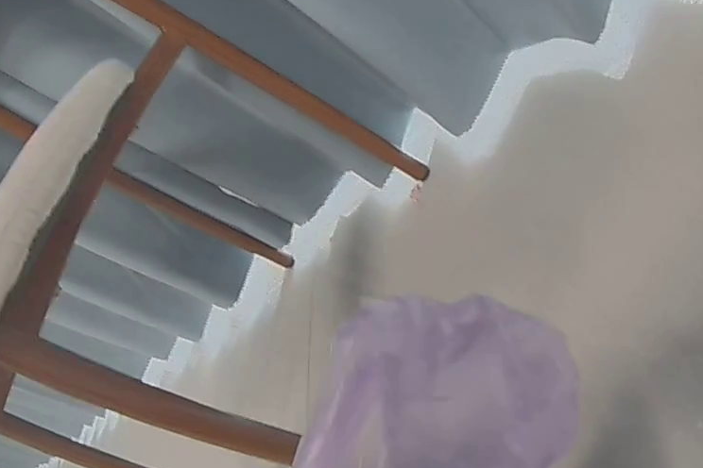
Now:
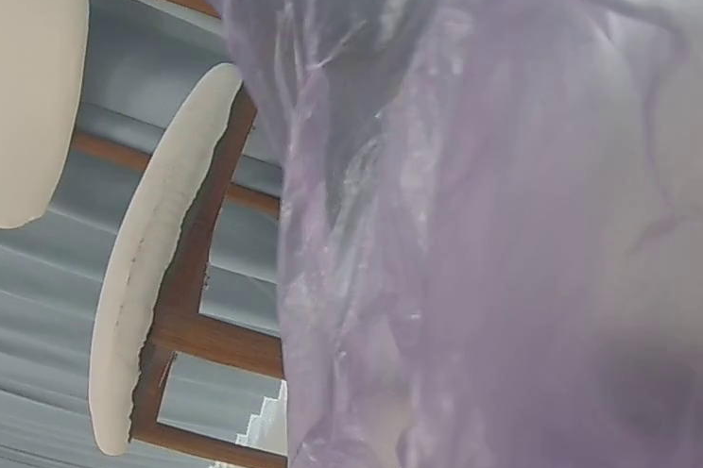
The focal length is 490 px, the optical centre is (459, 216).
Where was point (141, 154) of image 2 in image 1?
[26, 124]
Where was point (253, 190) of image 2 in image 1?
[137, 179]
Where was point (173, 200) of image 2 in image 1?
[25, 219]
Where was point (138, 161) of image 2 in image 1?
[22, 131]
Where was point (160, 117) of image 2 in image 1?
[51, 90]
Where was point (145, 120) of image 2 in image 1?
[36, 89]
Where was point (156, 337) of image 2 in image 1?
out of view
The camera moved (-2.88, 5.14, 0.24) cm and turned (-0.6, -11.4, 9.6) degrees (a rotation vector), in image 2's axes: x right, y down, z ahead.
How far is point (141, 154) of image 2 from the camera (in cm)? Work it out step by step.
Match in image 1: (26, 124)
Lens distortion: too large to triangulate
Estimated depth ≈ 66.1 cm
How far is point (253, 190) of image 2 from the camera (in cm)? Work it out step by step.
Match in image 1: (137, 179)
Lens distortion: too large to triangulate
Estimated depth ≈ 76.0 cm
